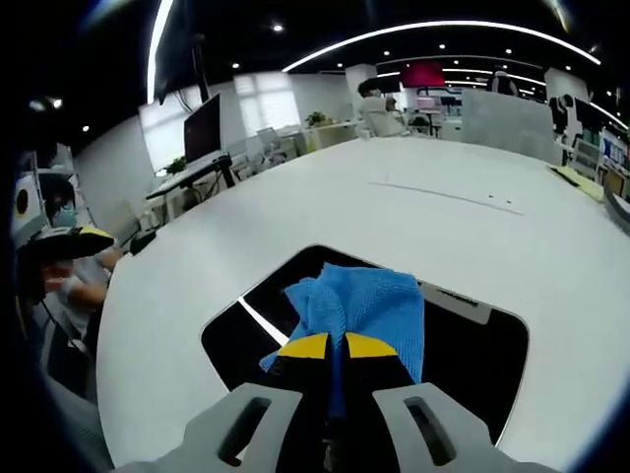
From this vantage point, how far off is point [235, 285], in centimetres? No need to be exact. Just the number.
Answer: 21
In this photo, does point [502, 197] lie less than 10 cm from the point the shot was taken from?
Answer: No
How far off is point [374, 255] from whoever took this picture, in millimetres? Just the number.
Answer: 202
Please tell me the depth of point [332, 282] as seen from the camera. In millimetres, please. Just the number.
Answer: 139
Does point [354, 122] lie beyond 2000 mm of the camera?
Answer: Yes
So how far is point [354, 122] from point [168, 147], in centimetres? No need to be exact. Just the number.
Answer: 357
